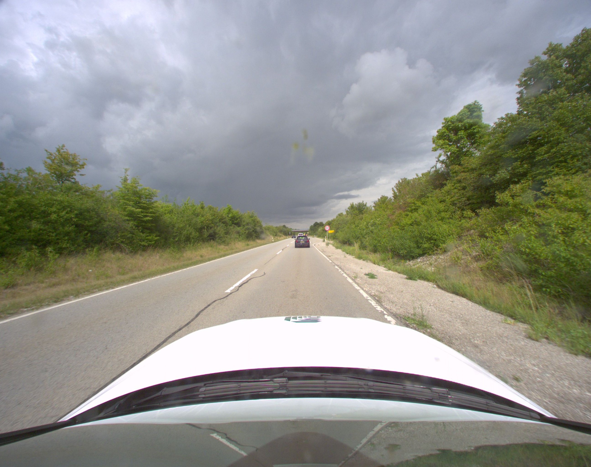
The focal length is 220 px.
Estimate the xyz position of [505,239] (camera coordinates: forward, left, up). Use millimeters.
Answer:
(6428, -5993, -197)

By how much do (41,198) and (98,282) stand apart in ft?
16.0

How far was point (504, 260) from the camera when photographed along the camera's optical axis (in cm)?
611

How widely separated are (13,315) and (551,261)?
37.9 ft

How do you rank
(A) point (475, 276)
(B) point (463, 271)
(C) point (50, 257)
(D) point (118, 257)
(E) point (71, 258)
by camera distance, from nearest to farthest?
(A) point (475, 276) → (B) point (463, 271) → (C) point (50, 257) → (E) point (71, 258) → (D) point (118, 257)

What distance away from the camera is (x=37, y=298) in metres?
5.99

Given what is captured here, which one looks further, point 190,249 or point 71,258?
point 190,249

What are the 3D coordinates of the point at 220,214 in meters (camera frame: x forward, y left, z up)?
(31.17, 11.17, 2.41)

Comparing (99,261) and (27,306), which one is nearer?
(27,306)

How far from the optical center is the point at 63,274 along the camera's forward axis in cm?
877

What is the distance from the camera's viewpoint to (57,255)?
28.9 feet

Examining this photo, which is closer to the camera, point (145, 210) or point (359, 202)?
point (145, 210)

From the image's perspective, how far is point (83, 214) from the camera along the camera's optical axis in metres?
11.2

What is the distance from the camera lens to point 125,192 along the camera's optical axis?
47.2 ft

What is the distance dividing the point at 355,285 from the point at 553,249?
14.5 ft

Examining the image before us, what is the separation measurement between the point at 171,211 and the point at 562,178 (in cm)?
2574

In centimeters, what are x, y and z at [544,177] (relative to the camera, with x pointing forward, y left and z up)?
(783, -866, 191)

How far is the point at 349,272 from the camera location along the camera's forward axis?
348 inches

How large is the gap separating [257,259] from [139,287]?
767 centimetres

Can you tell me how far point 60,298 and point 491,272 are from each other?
12.0m

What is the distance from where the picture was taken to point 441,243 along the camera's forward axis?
1000 cm

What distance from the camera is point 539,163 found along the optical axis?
26.5ft

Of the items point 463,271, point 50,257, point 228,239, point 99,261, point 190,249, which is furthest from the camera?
point 228,239
